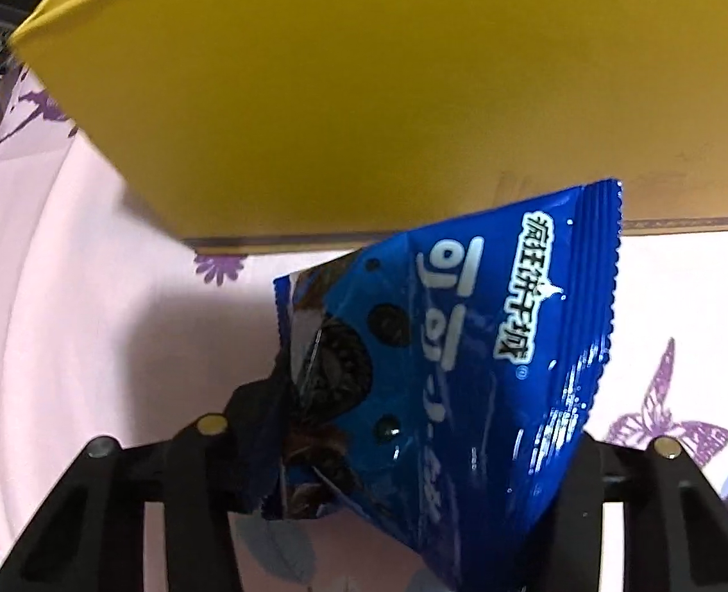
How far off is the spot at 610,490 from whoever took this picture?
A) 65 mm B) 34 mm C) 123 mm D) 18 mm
A) 65 mm
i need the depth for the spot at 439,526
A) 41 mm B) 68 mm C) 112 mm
B) 68 mm
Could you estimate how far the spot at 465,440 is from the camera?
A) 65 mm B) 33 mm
A) 65 mm
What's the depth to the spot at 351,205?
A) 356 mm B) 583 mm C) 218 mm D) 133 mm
D) 133 mm
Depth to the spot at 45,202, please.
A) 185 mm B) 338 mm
A) 185 mm
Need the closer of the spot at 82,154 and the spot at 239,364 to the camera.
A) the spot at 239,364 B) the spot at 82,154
A) the spot at 239,364
